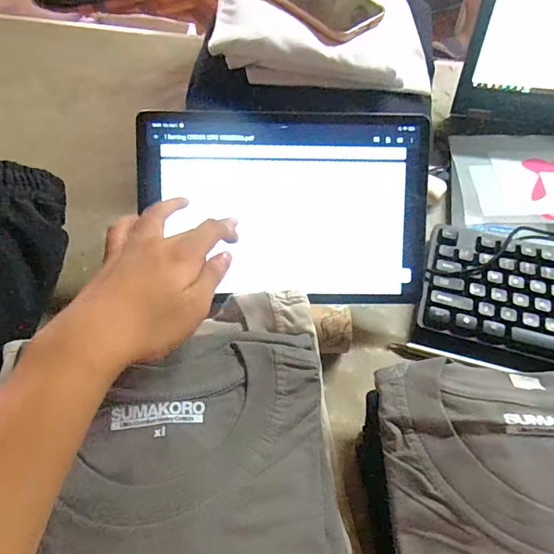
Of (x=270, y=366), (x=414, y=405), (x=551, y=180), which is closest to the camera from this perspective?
(x=414, y=405)

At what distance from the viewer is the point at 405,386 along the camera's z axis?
11.98 inches

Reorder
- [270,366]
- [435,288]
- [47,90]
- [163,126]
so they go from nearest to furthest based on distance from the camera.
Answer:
[270,366] → [163,126] → [435,288] → [47,90]

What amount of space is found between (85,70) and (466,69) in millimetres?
562

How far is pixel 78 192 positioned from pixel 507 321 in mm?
473

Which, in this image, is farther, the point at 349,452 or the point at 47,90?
the point at 47,90

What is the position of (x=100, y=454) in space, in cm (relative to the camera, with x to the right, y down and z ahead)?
(-11.4, 11.5, 28.9)

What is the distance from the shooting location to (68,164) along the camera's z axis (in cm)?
54.0

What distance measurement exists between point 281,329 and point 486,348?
18.6cm

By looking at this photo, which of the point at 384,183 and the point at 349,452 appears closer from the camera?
the point at 349,452

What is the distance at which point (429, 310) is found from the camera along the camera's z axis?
41.6cm

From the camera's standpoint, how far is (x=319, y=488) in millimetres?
295

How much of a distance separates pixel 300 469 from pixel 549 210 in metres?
0.405

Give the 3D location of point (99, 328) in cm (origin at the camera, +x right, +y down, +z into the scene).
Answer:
(-10.3, 3.0, 26.0)

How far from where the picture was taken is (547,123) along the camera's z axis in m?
0.555

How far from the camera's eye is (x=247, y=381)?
325 millimetres

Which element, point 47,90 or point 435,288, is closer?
point 435,288

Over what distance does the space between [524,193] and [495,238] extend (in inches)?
3.85

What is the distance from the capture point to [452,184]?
0.527 metres

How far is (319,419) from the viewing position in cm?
32.5

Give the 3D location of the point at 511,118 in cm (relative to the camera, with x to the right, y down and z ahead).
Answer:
(29.4, -20.0, 56.0)

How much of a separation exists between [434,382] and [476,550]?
0.098m

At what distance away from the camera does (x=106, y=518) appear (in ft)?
0.870
